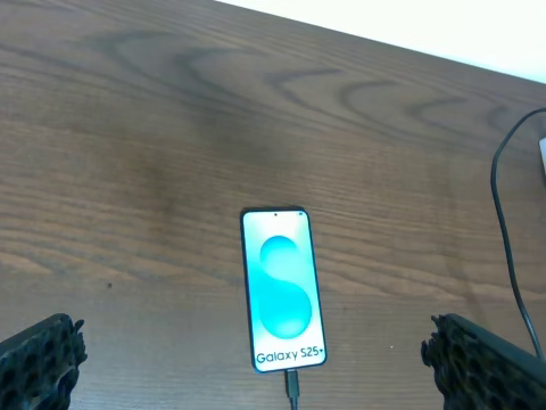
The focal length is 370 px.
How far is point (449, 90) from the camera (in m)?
0.529
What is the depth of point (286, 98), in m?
0.447
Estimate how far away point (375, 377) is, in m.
0.379
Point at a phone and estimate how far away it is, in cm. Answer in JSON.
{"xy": [280, 273], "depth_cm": 37.4}
